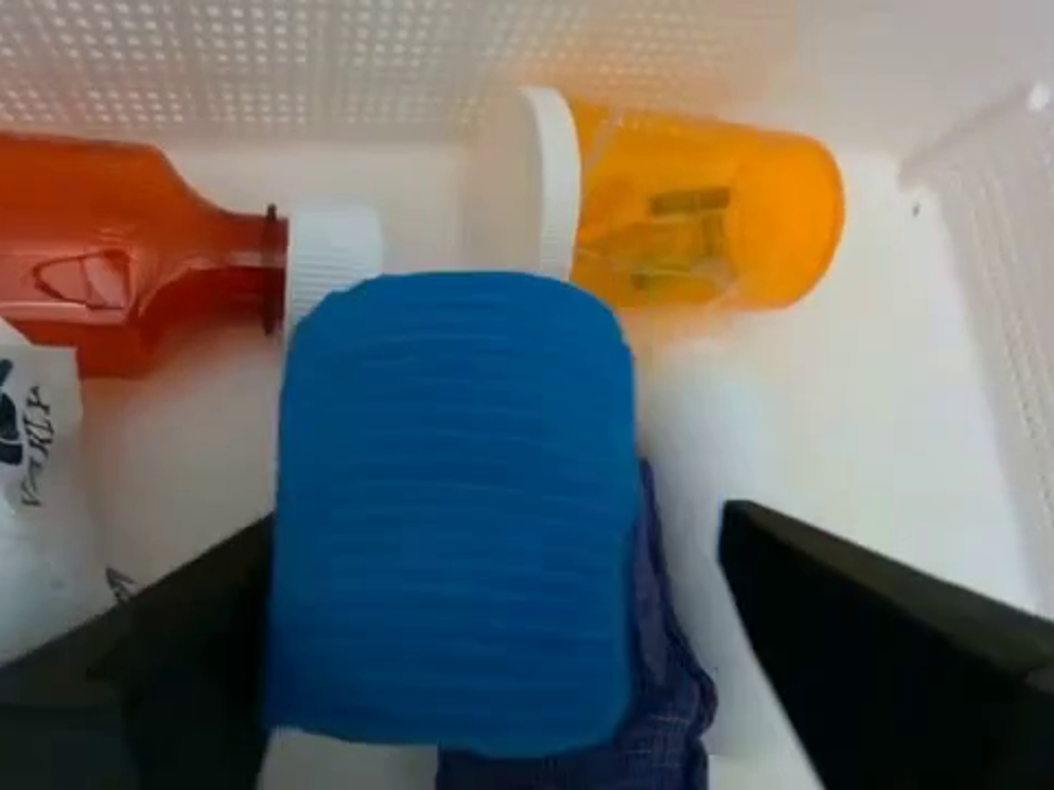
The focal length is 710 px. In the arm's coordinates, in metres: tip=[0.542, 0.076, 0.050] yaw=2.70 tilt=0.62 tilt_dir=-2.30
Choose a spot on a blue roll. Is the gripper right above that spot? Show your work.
Blue roll: at (449, 505)
Spot straight below the gripper: (458, 538)
Offset right in the image ≈ -0.016 m
Offset up in the image ≈ 0.000 m
Image right, in the arm's axes = (cos(yaw), sin(yaw)) = (cos(2.70), sin(2.70)) = (-0.904, 0.427)
Image up, in the arm's axes = (-sin(yaw), cos(yaw)) = (-0.427, -0.904)
Move = offset right × image right + offset up × image up = -0.016 × (-0.904, 0.427) + 0.000 × (-0.427, -0.904) = (0.014, -0.007) m
Target = tip + move = (0.542, 0.076) + (0.014, -0.007) = (0.556, 0.069) m
Distance to move = √(0.014² + (-0.007)²) = 0.016 m
Lined up (within 0.02 m)? 0.016 < 0.02, so yes
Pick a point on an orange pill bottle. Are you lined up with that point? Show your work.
Orange pill bottle: at (679, 209)
Spot straight below the gripper: (458, 538)
Offset right in the image ≈ 0.038 m
Offset up in the image ≈ 0.062 m
Image right, in the arm's axes = (cos(yaw), sin(yaw)) = (cos(2.70), sin(2.70)) = (-0.904, 0.427)
Image up, in the arm's axes = (-sin(yaw), cos(yaw)) = (-0.427, -0.904)
Move = offset right × image right + offset up × image up = 0.038 × (-0.904, 0.427) + 0.062 × (-0.427, -0.904) = (-0.061, -0.040) m
Target = tip + move = (0.542, 0.076) + (-0.061, -0.040) = (0.481, 0.036) m
Distance to move = √((-0.061)² + (-0.040)²) = 0.073 m
Lined up (within 0.02 m)? 0.073 ≥ 0.02, so no
